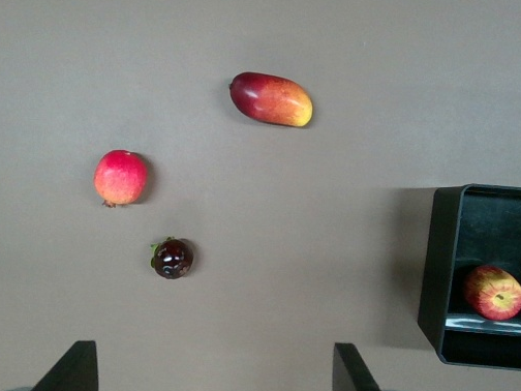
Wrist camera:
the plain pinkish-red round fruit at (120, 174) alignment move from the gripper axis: left: 158mm, up: 80mm
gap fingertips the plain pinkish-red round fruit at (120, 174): 443mm
